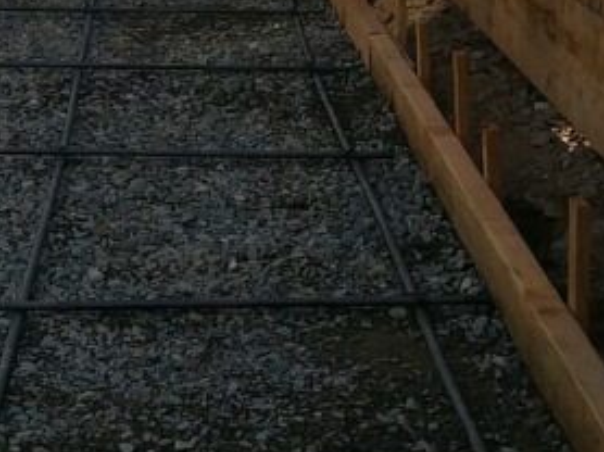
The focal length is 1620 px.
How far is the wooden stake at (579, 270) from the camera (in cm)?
287.7
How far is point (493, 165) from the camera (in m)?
3.53
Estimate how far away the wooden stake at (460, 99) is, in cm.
390.7
